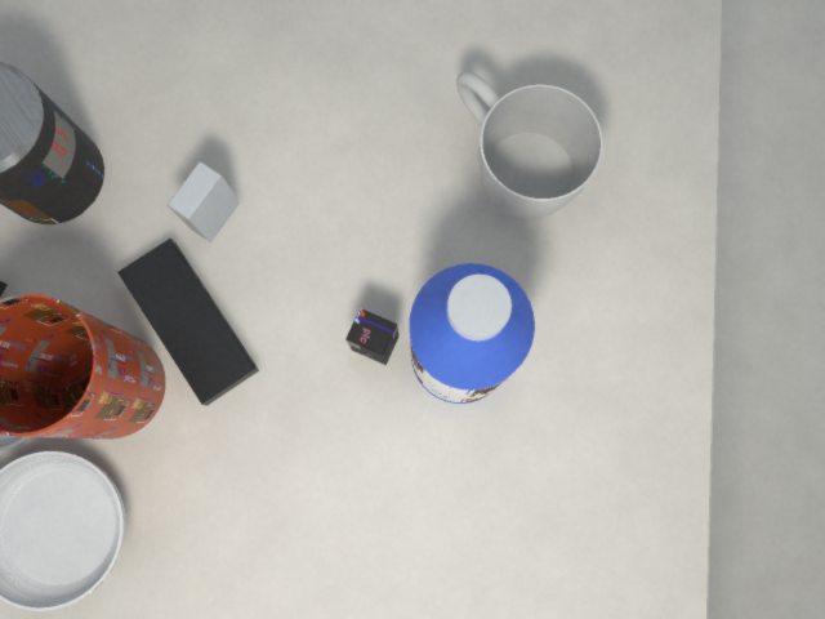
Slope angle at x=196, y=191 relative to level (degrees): 1
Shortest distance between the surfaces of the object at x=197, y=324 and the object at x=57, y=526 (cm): 7
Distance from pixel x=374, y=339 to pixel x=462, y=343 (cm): 12
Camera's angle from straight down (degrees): 10
